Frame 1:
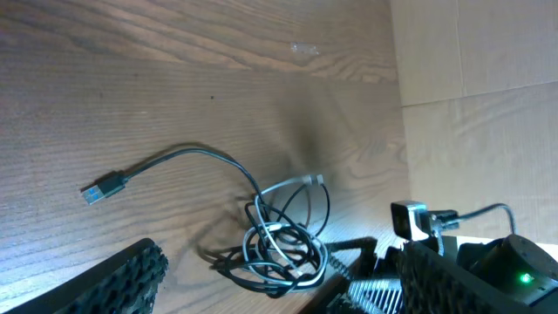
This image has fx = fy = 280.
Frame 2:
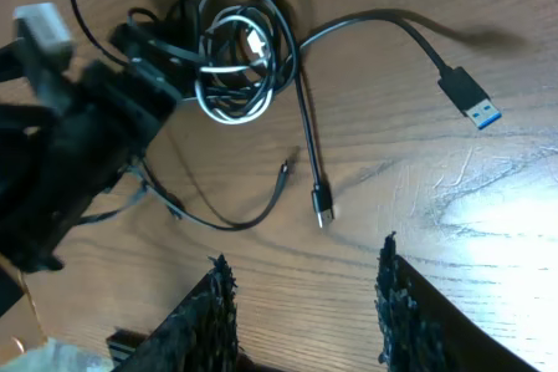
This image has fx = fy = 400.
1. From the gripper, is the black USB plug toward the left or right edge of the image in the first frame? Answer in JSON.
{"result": "left"}
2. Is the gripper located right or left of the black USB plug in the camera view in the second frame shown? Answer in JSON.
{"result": "left"}
